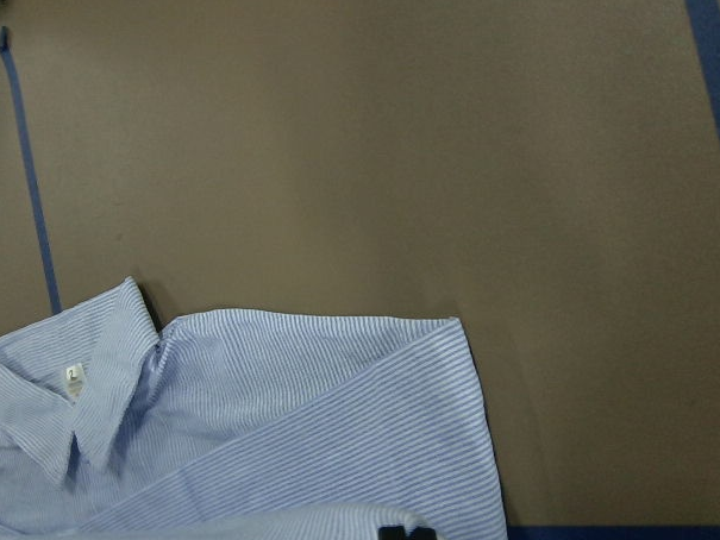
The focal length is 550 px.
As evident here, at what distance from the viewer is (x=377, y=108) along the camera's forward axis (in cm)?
26.1

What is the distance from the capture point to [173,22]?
1.042ft

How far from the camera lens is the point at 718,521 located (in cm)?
21.0

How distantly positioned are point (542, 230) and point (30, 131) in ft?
1.144

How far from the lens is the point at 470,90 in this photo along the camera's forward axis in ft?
0.789

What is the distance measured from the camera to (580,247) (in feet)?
0.738

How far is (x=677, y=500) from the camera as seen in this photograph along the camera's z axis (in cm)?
21.6

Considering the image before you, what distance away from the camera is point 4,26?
0.386 m

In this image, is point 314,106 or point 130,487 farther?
point 130,487

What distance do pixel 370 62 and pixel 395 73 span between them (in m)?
0.015

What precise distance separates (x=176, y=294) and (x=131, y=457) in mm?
111

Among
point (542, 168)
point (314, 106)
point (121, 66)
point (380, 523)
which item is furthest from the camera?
point (121, 66)

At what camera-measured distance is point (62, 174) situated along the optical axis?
0.366 m

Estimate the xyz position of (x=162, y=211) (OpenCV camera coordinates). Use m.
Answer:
(-0.118, -0.035, 0.327)

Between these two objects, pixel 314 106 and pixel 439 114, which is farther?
pixel 314 106

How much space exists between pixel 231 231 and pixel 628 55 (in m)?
0.208

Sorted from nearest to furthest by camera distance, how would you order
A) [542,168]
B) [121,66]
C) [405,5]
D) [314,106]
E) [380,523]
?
1. [380,523]
2. [542,168]
3. [405,5]
4. [314,106]
5. [121,66]

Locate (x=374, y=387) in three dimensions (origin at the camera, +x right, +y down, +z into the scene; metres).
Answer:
(0.007, 0.057, 0.266)

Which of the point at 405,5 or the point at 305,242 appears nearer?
the point at 405,5

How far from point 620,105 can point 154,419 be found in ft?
0.988

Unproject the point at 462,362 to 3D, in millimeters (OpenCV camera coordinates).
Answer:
(44, 40, 239)

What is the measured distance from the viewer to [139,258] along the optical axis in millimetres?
337

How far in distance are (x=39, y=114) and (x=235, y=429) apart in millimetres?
255
